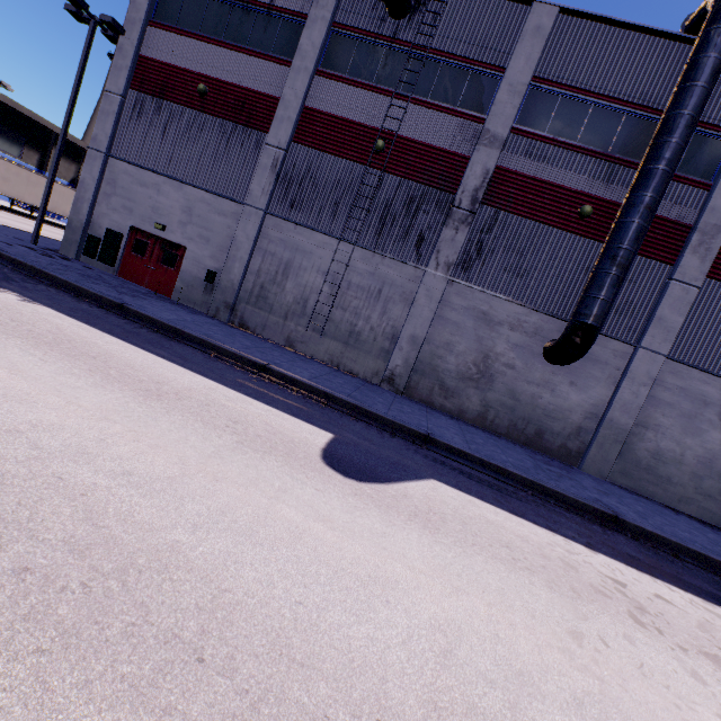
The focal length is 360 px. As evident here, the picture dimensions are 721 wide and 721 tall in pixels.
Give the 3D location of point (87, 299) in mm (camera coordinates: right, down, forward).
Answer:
(-8241, -1852, 10875)

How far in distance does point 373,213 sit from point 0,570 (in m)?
14.2

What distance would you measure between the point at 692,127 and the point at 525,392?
9424mm

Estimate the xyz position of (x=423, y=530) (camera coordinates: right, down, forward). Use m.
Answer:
(0.91, 2.47, 5.26)

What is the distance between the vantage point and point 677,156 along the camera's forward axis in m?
10.9

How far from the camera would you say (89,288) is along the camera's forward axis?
1131cm

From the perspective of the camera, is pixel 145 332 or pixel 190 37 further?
pixel 190 37

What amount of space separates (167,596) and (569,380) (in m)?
14.1

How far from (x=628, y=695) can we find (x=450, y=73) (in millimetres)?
17462

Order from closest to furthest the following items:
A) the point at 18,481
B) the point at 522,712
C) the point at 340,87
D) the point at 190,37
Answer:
the point at 522,712 → the point at 18,481 → the point at 340,87 → the point at 190,37

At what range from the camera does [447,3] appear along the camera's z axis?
530 inches

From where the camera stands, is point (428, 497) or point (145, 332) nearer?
point (428, 497)

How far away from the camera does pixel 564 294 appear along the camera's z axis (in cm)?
1328

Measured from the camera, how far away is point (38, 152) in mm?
44750

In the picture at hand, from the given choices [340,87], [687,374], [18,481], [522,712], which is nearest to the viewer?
[522,712]

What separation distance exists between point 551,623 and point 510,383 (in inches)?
407

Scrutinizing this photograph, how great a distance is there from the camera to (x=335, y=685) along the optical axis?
261cm

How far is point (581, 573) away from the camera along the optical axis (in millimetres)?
5824

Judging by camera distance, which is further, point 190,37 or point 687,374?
point 190,37

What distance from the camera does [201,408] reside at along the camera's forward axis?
6.45 meters

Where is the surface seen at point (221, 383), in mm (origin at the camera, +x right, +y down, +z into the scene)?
(-3169, 526, 8211)

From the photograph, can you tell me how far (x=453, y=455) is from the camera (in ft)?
31.0

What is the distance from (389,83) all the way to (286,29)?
4.93 metres
